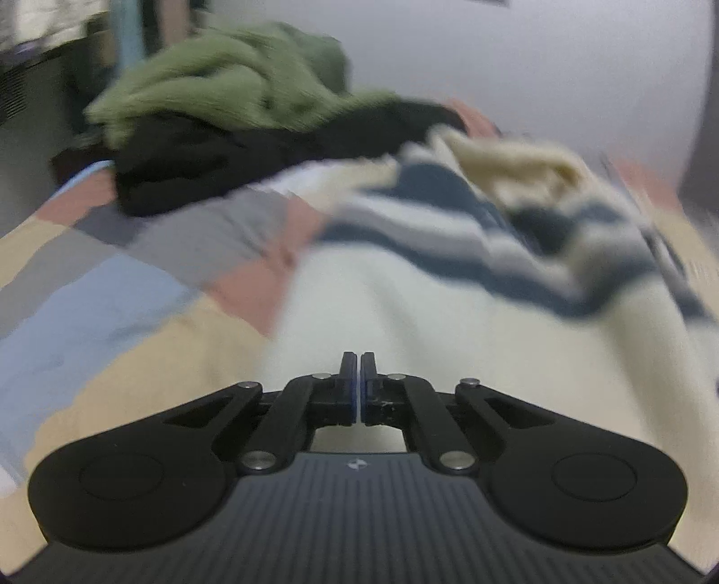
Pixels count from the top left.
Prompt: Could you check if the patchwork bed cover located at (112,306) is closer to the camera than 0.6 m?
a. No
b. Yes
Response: b.

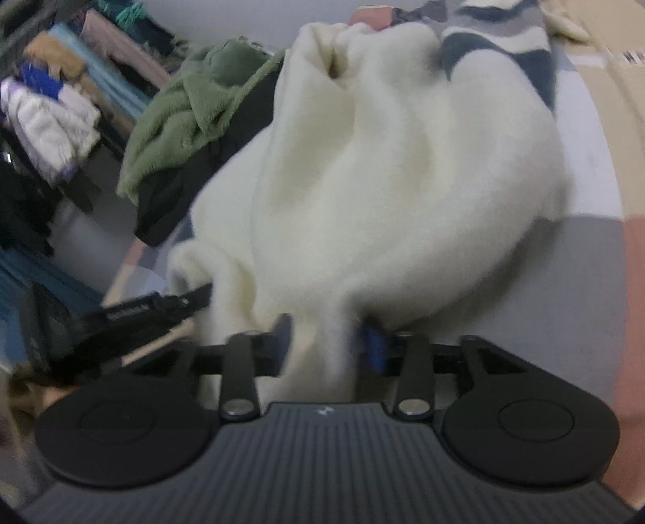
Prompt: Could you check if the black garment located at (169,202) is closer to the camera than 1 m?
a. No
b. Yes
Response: b.

